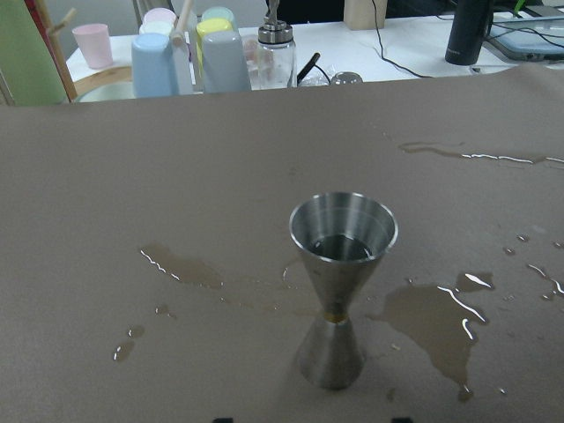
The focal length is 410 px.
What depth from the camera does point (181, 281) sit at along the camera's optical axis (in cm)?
30.9

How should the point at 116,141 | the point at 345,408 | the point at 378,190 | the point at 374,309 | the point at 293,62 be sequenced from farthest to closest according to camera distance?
1. the point at 293,62
2. the point at 116,141
3. the point at 378,190
4. the point at 374,309
5. the point at 345,408

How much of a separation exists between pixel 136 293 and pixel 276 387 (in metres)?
0.127

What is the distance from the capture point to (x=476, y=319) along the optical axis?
0.277 m

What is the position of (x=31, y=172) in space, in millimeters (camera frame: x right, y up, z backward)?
(-263, 44, -428)

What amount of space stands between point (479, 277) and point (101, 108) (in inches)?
19.20

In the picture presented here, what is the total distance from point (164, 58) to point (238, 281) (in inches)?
15.67

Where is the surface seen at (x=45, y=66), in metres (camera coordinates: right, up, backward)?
(-0.336, 0.209, -0.579)

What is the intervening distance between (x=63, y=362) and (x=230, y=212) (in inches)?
6.81

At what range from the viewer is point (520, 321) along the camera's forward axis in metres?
0.275

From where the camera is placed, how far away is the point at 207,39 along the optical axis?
0.576 meters

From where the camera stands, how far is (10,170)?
1.417ft

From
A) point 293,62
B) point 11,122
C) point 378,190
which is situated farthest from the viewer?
point 293,62

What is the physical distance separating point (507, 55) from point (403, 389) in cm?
93.1

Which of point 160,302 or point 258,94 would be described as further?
point 258,94

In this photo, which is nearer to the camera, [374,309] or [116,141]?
[374,309]

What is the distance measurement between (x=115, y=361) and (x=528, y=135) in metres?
0.470

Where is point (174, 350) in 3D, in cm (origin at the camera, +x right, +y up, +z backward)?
(-7.0, -8.8, -26.4)

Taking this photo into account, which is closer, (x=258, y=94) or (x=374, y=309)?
(x=374, y=309)

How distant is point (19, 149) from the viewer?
465 millimetres

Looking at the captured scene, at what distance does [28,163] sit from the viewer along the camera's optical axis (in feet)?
1.449

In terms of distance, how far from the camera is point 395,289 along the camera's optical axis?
299 mm

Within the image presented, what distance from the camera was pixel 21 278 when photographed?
31.5cm
